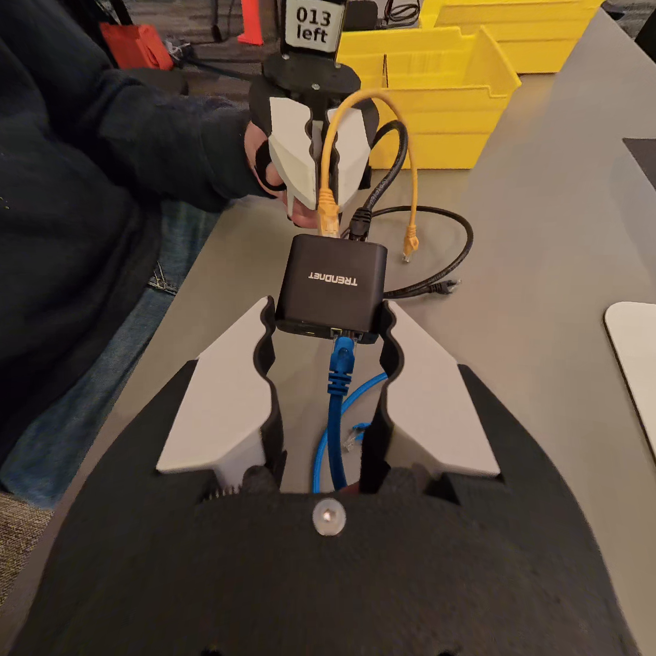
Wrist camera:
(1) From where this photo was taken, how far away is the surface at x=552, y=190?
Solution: approx. 37.7 centimetres
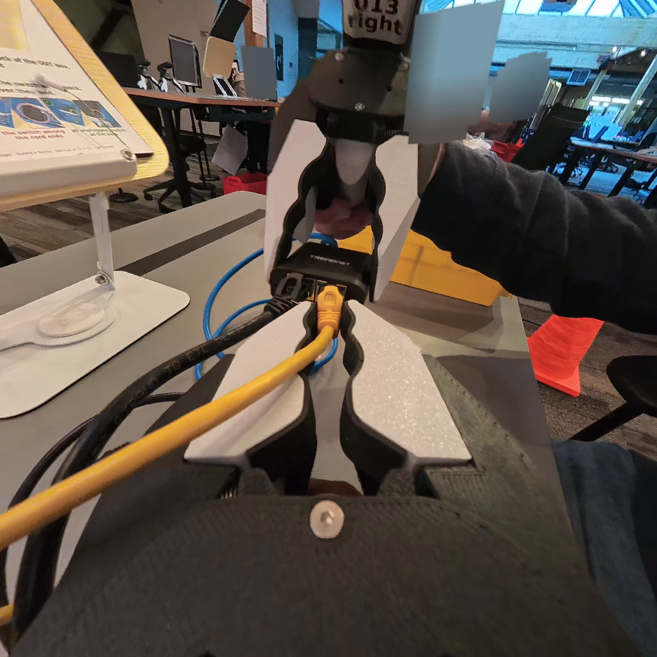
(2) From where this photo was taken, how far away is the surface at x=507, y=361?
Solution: approx. 35.2 centimetres
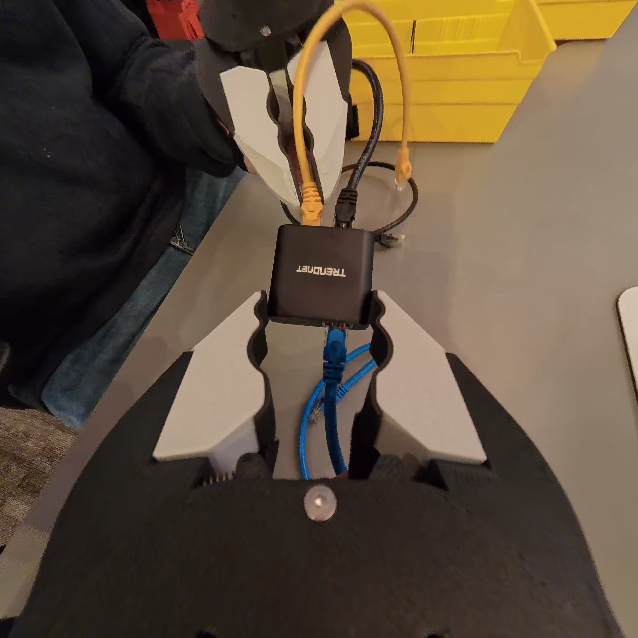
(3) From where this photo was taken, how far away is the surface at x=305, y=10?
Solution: approx. 15.4 centimetres
